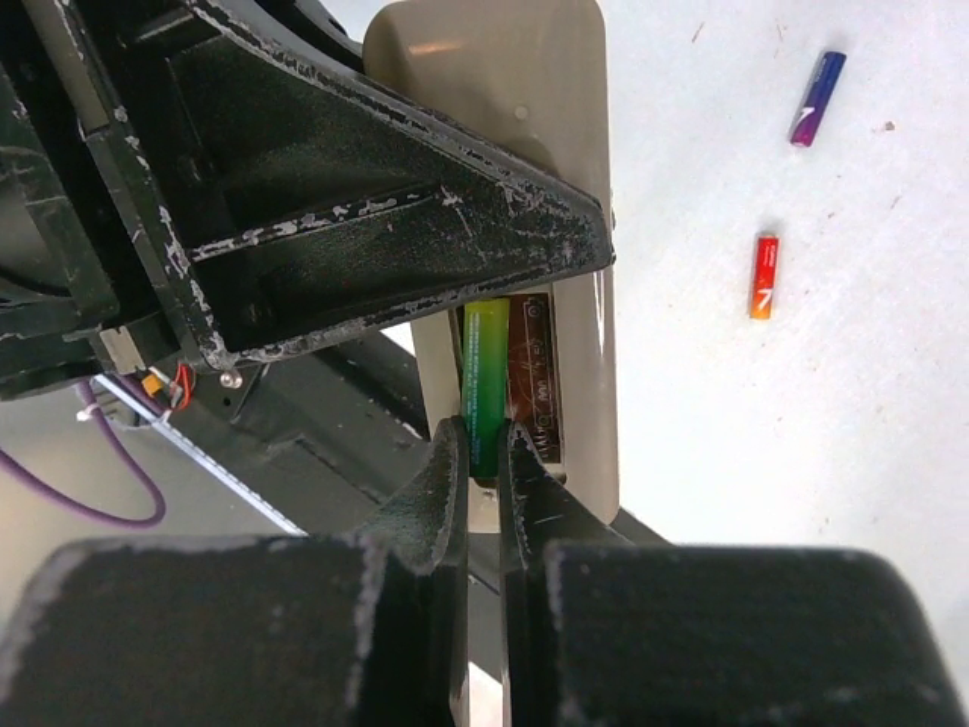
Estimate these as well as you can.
1. Suppose a toss meant for the green battery at (486, 317) hit the red battery at (765, 271) instead. Did it go wide to the left or right of the target, as seen by the camera?
right
2. Which way would a fan aimed from the red battery at (765, 271) at the green battery at (486, 317) push the air, right or left as seen by the camera?
left
3. Would `dist(the green battery at (486, 317)) < dist(the red battery at (765, 271))` evaluate to true, with dist measured from the camera?
yes
